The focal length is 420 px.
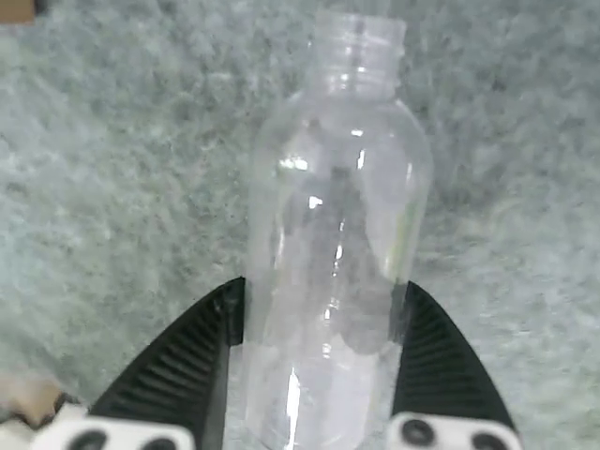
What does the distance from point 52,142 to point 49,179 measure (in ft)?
0.044

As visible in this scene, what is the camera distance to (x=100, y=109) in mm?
134

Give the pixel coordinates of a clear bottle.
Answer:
(337, 216)

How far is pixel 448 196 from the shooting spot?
139 mm

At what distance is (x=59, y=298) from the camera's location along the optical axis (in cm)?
16.8

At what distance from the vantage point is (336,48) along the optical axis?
0.390 feet

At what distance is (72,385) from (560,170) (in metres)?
0.212

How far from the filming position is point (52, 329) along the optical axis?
0.575 feet

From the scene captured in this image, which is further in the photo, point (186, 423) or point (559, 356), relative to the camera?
point (559, 356)

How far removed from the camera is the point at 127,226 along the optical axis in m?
0.151

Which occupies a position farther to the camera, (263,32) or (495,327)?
(495,327)

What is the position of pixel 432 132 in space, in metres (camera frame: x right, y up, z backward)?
(0.038, 0.029, -0.130)

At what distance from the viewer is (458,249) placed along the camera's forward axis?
5.80 inches

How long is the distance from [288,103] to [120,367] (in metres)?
0.135

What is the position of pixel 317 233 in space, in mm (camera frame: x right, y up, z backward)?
(3, -3, -130)

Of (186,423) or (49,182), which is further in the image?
(49,182)

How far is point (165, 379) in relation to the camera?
8.8cm

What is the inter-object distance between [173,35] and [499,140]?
102 millimetres
